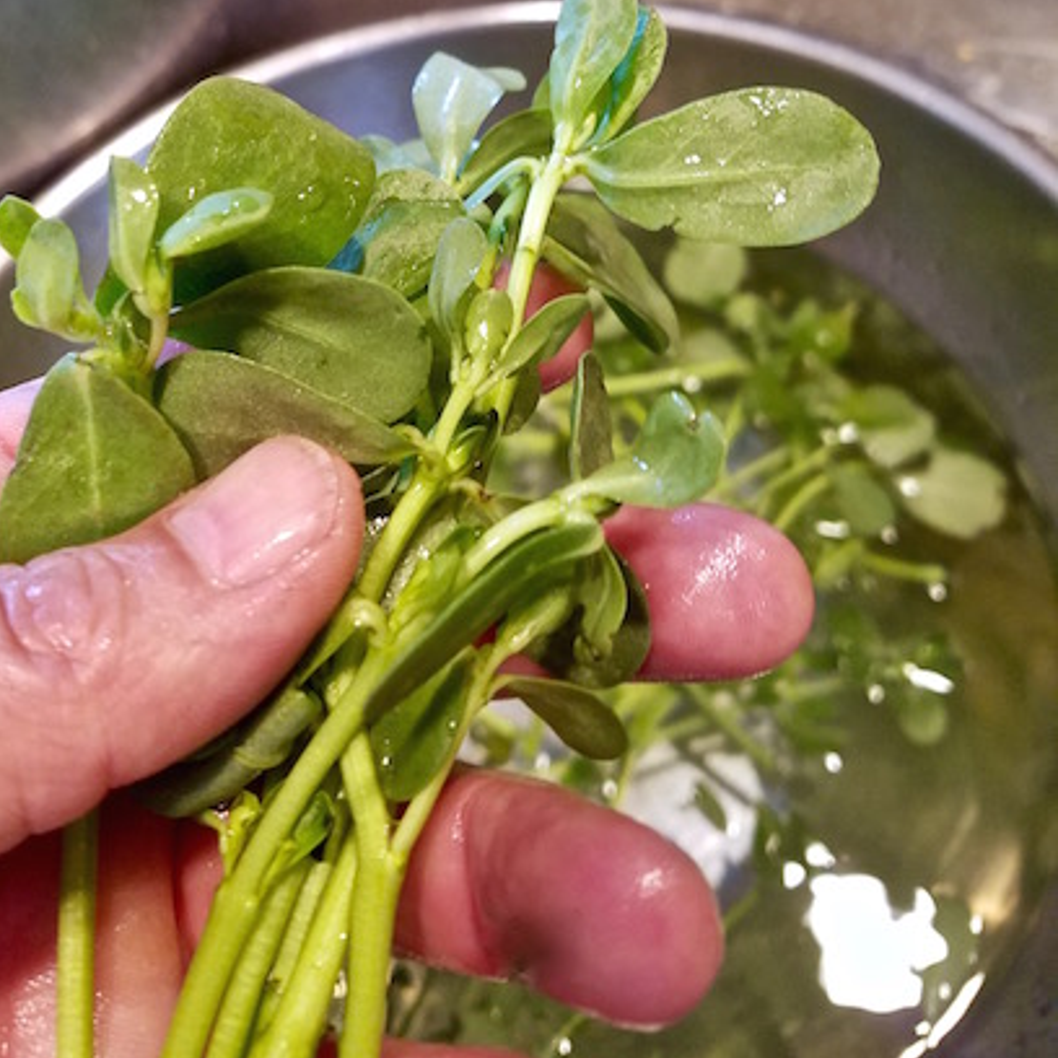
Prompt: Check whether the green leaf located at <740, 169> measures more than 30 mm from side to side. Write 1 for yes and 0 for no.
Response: 0

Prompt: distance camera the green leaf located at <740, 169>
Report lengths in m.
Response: ~0.248 m

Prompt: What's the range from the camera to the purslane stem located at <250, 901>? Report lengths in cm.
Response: ~24.5 cm

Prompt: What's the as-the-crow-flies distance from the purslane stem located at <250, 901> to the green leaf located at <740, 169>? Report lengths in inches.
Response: ~3.7 in

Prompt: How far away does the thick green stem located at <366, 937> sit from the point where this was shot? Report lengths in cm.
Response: ~24.2 cm

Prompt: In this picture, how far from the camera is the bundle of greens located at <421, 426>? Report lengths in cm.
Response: ~26.0 cm

